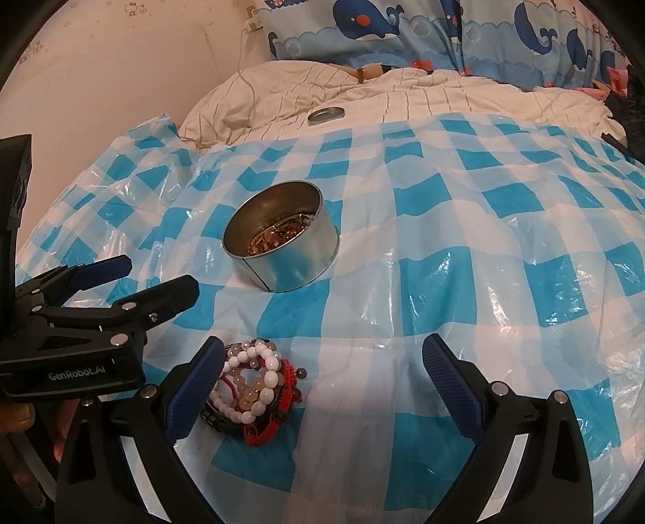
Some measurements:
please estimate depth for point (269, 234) 24.3 centimetres
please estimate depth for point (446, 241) 16.1 centimetres
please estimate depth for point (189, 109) 74.2 centimetres
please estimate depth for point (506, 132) 28.4 centimetres
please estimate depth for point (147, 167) 36.9 centimetres
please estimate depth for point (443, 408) 10.6 centimetres
